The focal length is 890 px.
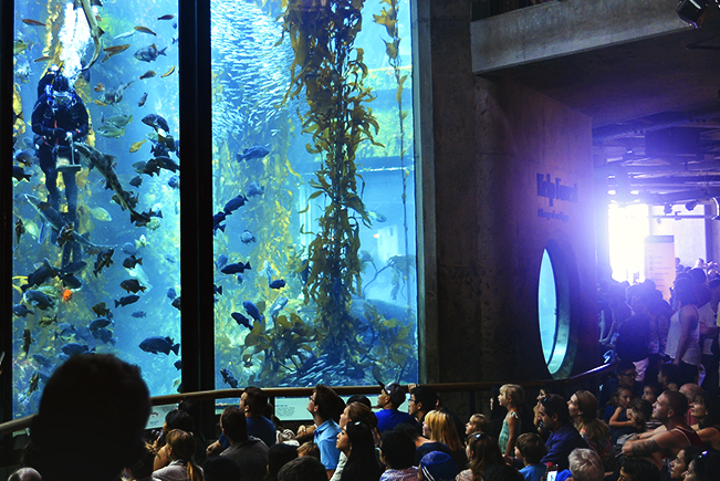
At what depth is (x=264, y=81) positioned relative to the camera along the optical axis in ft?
31.3

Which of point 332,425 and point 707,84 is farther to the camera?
point 707,84

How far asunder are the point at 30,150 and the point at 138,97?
4.35ft

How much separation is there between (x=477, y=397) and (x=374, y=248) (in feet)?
6.41

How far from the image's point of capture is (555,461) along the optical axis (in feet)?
18.6

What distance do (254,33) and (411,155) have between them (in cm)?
216

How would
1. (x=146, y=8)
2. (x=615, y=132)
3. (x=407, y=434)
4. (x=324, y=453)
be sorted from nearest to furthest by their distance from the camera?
(x=407, y=434), (x=324, y=453), (x=146, y=8), (x=615, y=132)

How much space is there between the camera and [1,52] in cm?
780

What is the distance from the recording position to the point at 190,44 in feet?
30.3

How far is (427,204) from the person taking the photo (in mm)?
9729

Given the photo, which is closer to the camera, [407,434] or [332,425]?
[407,434]

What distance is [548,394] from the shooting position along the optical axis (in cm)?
624

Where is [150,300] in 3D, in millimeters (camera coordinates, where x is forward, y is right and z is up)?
(9044, -2153, -614)

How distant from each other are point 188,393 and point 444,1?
501 centimetres

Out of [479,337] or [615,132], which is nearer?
[479,337]

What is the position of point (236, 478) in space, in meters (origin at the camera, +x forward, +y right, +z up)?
(4.21, -0.59, -1.14)

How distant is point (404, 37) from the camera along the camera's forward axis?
32.6ft

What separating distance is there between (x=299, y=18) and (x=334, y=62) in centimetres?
61

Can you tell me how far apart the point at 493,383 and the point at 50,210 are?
4632mm

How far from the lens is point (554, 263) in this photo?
11026 millimetres

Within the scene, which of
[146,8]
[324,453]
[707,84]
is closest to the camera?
[324,453]

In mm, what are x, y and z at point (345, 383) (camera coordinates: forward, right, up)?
(9678, -161, -1560)

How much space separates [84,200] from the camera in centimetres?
857
